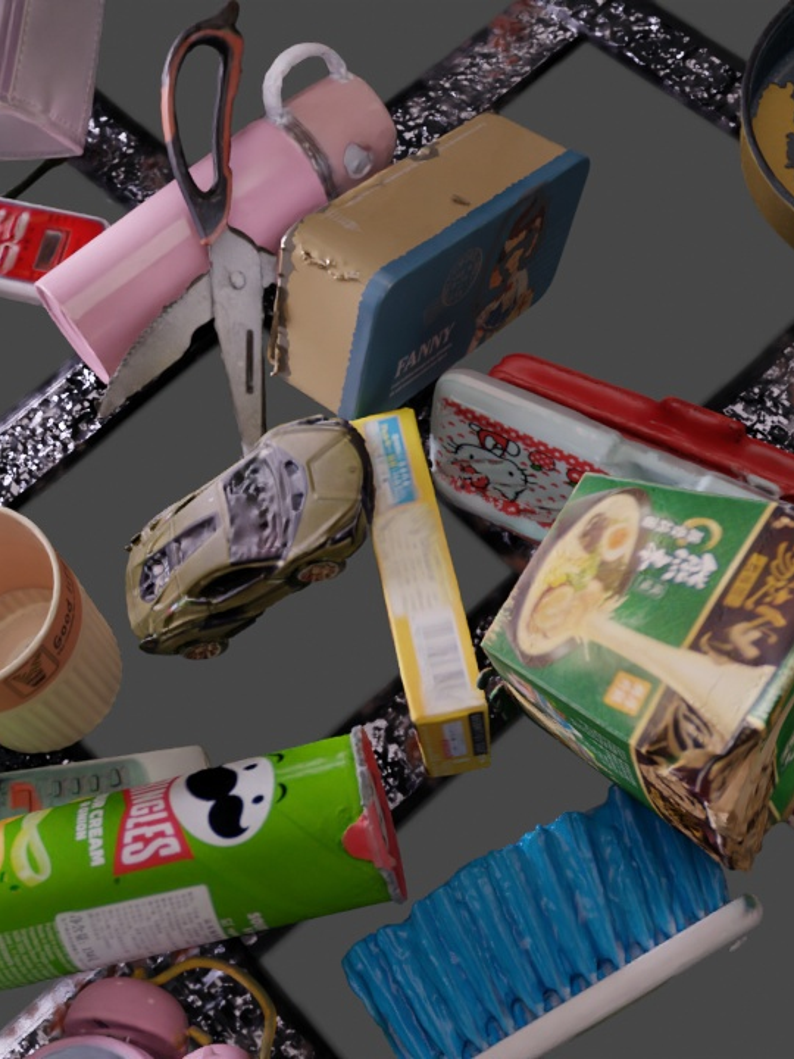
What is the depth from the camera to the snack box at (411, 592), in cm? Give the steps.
Opposite edges: (376, 413), (464, 773)
Physical span parallel to the image plane ~ 16.0 cm
Span in pixels = sqrt((464 - 376)**2 + (773 - 413)**2) = 371 px
Focal length ~ 1350 px
Distance from the camera = focal length * physical span / span in pixels = 1350 * 16.0 / 371 = 58.2 cm
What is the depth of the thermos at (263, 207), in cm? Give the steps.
Opposite edges: (56, 326), (369, 84)
Physical span parallel to the image plane ~ 20.3 cm
Span in pixels = sqrt((369 - 56)**2 + (326 - 84)**2) = 396 px
Distance from the camera = focal length * physical span / span in pixels = 1350 * 20.3 / 396 = 69.2 cm
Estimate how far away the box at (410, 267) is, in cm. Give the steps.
Opposite edges: (280, 376), (574, 151)
Physical span parallel to the image plane ~ 17.0 cm
Span in pixels = sqrt((574 - 280)**2 + (376 - 151)**2) = 370 px
Distance from the camera = focal length * physical span / span in pixels = 1350 * 17.0 / 370 = 62.0 cm
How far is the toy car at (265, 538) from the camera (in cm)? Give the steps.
Opposite edges: (132, 631), (368, 452)
Physical span parallel to the image plane ~ 13.1 cm
Span in pixels = sqrt((368 - 132)**2 + (631 - 452)**2) = 296 px
Distance from the camera = focal length * physical span / span in pixels = 1350 * 13.1 / 296 = 59.7 cm
